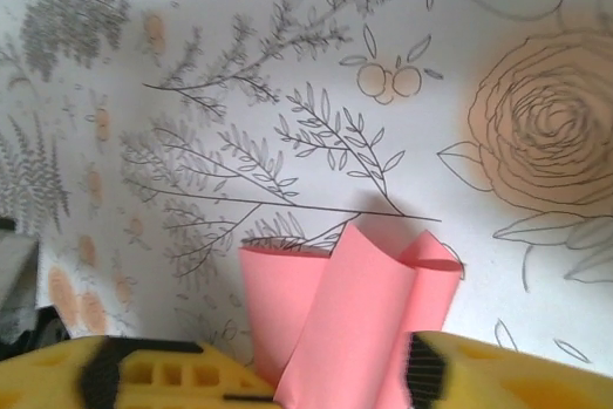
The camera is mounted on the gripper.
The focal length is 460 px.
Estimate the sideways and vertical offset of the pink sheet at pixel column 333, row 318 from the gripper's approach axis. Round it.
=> It's 2 centimeters to the right and 3 centimeters down.
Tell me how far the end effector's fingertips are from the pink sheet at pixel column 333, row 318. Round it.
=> The pink sheet at pixel column 333, row 318 is 6 centimeters away.
